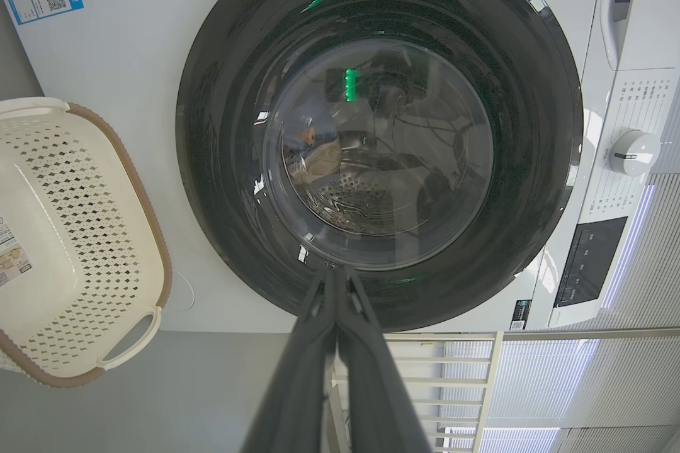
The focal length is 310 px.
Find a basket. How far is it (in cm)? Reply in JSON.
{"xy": [58, 269], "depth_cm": 39.9}
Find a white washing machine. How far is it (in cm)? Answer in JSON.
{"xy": [284, 106], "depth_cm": 36.4}
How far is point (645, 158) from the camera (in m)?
0.316
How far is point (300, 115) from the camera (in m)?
0.372
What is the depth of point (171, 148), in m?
0.385
